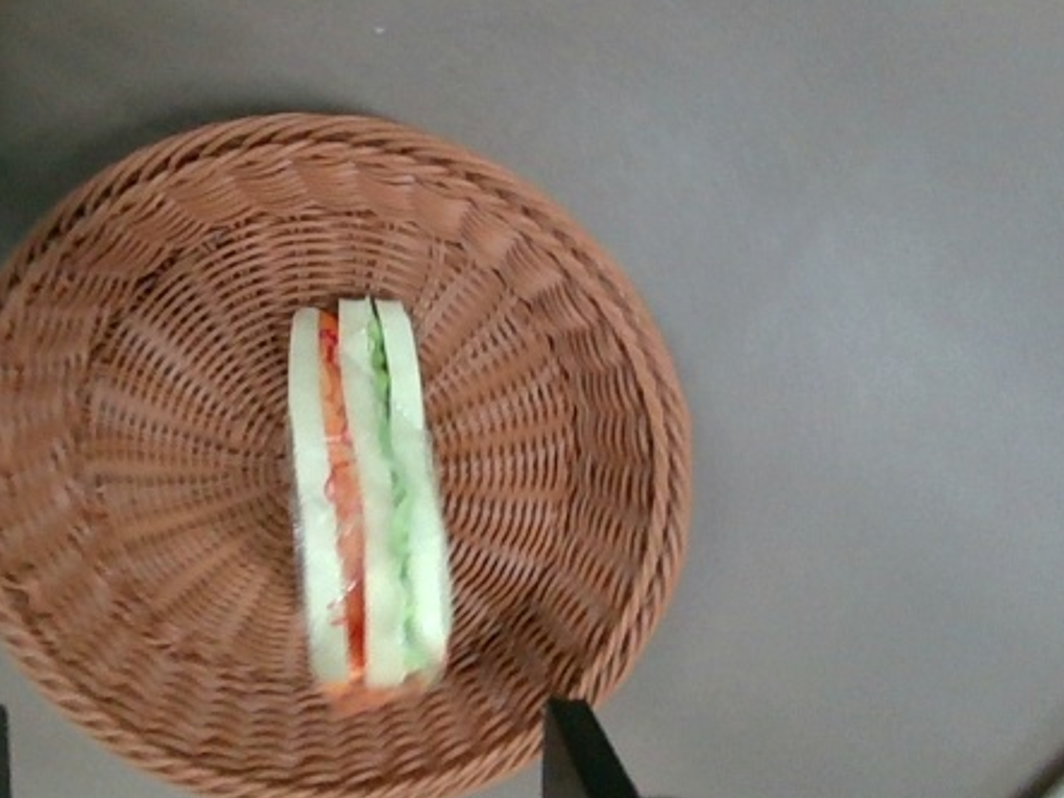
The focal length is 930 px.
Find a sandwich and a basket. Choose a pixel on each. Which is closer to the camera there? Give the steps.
Sandwich: pixel (373, 566), depth: about 30.9 cm
Basket: pixel (118, 481), depth: about 40.6 cm
Depths: 30.9 < 40.6
Closer: sandwich
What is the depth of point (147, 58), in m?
0.375
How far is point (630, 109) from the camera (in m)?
0.379
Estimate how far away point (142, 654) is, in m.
0.414
